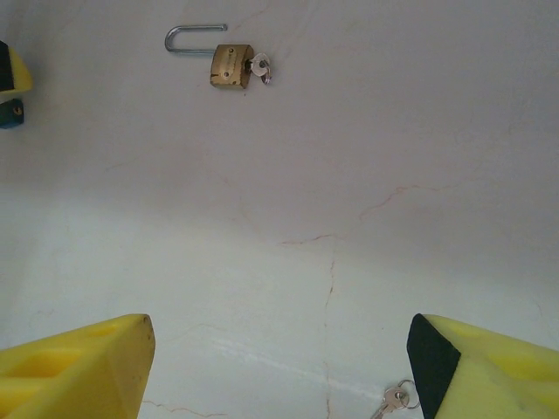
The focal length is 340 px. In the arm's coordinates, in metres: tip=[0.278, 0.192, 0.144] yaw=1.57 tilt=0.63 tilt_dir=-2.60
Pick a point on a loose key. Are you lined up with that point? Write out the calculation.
Loose key: pixel (393, 401)
Going straight down, the gripper lands at: (354, 274)
Gap right in the image ≈ 0.023 m
Gap up in the image ≈ -0.075 m
Image right, in the arm's axes = (cos(yaw), sin(yaw)) = (cos(1.57), sin(1.57)) = (0.001, 1.000)
Image up, in the arm's axes = (-sin(yaw), cos(yaw)) = (-1.000, 0.001)
Move = gap right × image right + gap up × image up = 0.023 × (0.001, 1.000) + (-0.075) × (-1.000, 0.001) = (0.075, 0.023) m
Goal = tip + move = (0.278, 0.192) + (0.075, 0.023) = (0.353, 0.215) m
Distance to move = √(0.075² + 0.023²) = 0.078 m
Lined up (within 0.02 m)? 0.078 ≥ 0.02, so no
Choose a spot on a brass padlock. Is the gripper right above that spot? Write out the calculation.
Brass padlock: pixel (231, 65)
Going straight down, the gripper lands at: (354, 274)
Gap right in the image ≈ -0.081 m
Gap up in the image ≈ 0.142 m
Image right, in the arm's axes = (cos(yaw), sin(yaw)) = (cos(1.57), sin(1.57)) = (0.001, 1.000)
Image up, in the arm's axes = (-sin(yaw), cos(yaw)) = (-1.000, 0.001)
Move = gap right × image right + gap up × image up = -0.081 × (0.001, 1.000) + 0.142 × (-1.000, 0.001) = (-0.142, -0.081) m
Goal = tip + move = (0.278, 0.192) + (-0.142, -0.081) = (0.136, 0.111) m
Distance to move = √((-0.142)² + (-0.081)²) = 0.163 m
Lined up (within 0.02 m)? 0.163 ≥ 0.02, so no
